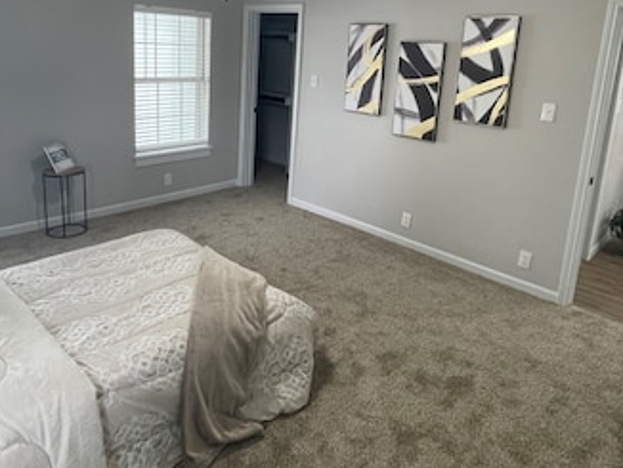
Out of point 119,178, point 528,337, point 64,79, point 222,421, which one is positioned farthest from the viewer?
point 119,178

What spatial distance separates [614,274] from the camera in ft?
13.3

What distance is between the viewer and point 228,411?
2.20 m

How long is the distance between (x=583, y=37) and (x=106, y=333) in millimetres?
3210

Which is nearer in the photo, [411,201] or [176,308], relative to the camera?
[176,308]

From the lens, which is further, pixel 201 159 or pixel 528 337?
pixel 201 159

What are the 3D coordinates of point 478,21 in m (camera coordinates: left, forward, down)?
(-1.22, 3.28, -1.56)

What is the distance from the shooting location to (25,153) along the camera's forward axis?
12.6 ft

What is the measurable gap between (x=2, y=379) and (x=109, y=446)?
0.44 metres

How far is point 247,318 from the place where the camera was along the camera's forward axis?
2219 mm

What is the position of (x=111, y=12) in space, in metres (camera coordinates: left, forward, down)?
(1.79, 3.87, -1.99)

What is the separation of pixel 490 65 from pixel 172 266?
101 inches

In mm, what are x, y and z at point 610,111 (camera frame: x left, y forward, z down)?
(-1913, 3020, -809)

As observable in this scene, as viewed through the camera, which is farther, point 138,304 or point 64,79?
point 64,79

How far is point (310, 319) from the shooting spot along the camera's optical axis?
97.2 inches

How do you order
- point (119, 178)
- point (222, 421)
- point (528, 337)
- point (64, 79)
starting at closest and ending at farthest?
point (222, 421) → point (528, 337) → point (64, 79) → point (119, 178)

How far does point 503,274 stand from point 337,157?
1767 mm

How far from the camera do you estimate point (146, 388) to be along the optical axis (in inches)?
74.9

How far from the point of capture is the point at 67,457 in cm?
169

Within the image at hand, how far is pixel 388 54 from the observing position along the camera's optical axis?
12.6 ft

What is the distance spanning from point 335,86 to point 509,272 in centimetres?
216

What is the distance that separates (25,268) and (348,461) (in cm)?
176

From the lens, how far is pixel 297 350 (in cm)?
242
